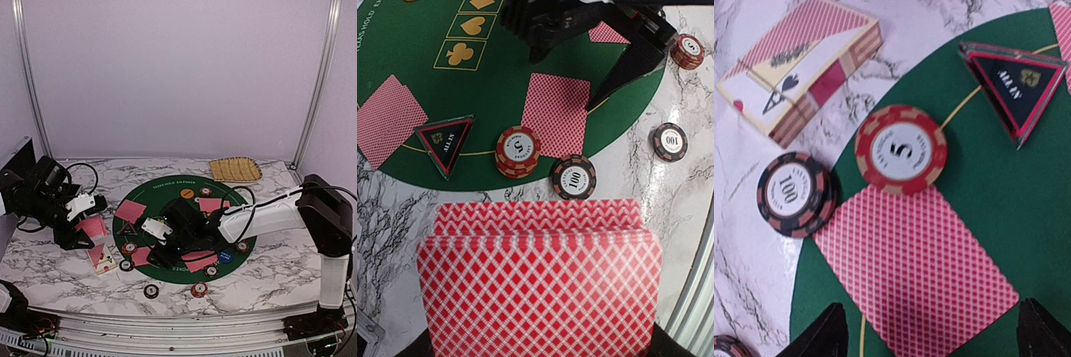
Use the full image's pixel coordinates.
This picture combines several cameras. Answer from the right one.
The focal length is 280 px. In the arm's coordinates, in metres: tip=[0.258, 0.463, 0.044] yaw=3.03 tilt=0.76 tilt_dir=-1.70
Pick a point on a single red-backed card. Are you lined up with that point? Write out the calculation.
Single red-backed card: pixel (917, 271)
Where the gripper would land if it went straight down: (932, 307)
Gap right in the image ≈ -0.007 m
Gap up in the image ≈ 0.017 m
Image right, in the arm's axes = (cos(yaw), sin(yaw)) = (cos(3.03), sin(3.03)) = (-0.994, 0.111)
Image up, in the arm's axes = (-sin(yaw), cos(yaw)) = (-0.111, -0.994)
Move = gap right × image right + gap up × image up = -0.007 × (-0.994, 0.111) + 0.017 × (-0.111, -0.994) = (0.005, -0.018) m
New position = tip + move = (0.258, 0.463) + (0.005, -0.018) = (0.263, 0.445) m
Length of the move = √(0.005² + (-0.018)²) = 0.019 m
Lined up (within 0.02 m)? 0.019 < 0.02, so yes
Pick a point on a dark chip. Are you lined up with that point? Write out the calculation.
Dark chip: pixel (795, 194)
Where the gripper would land if it went straight down: (932, 307)
Gap right in the image ≈ -0.065 m
Gap up in the image ≈ 0.051 m
Image right, in the arm's axes = (cos(yaw), sin(yaw)) = (cos(3.03), sin(3.03)) = (-0.994, 0.111)
Image up, in the arm's axes = (-sin(yaw), cos(yaw)) = (-0.111, -0.994)
Move = gap right × image right + gap up × image up = -0.065 × (-0.994, 0.111) + 0.051 × (-0.111, -0.994) = (0.059, -0.058) m
New position = tip + move = (0.258, 0.463) + (0.059, -0.058) = (0.317, 0.405) m
Length of the move = √(0.059² + (-0.058)²) = 0.083 m
Lined up (within 0.02 m)? 0.083 ≥ 0.02, so no
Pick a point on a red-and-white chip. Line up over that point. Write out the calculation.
Red-and-white chip: pixel (901, 149)
Where the gripper would land if it went straight down: (932, 307)
Gap right in the image ≈ -0.013 m
Gap up in the image ≈ 0.069 m
Image right, in the arm's axes = (cos(yaw), sin(yaw)) = (cos(3.03), sin(3.03)) = (-0.994, 0.111)
Image up, in the arm's axes = (-sin(yaw), cos(yaw)) = (-0.111, -0.994)
Move = gap right × image right + gap up × image up = -0.013 × (-0.994, 0.111) + 0.069 × (-0.111, -0.994) = (0.005, -0.070) m
New position = tip + move = (0.258, 0.463) + (0.005, -0.070) = (0.263, 0.393) m
Length of the move = √(0.005² + (-0.070)²) = 0.070 m
Lined up to begin with (within 0.02 m)? 0.070 ≥ 0.02, so no
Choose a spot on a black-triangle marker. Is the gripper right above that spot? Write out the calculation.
Black-triangle marker: pixel (1019, 84)
Where the gripper would land if it went straight down: (932, 307)
Gap right in the image ≈ 0.051 m
Gap up in the image ≈ 0.113 m
Image right, in the arm's axes = (cos(yaw), sin(yaw)) = (cos(3.03), sin(3.03)) = (-0.994, 0.111)
Image up, in the arm's axes = (-sin(yaw), cos(yaw)) = (-0.111, -0.994)
Move = gap right × image right + gap up × image up = 0.051 × (-0.994, 0.111) + 0.113 × (-0.111, -0.994) = (-0.063, -0.107) m
New position = tip + move = (0.258, 0.463) + (-0.063, -0.107) = (0.195, 0.356) m
Length of the move = √((-0.063)² + (-0.107)²) = 0.124 m
Lined up (within 0.02 m)? 0.124 ≥ 0.02, so no
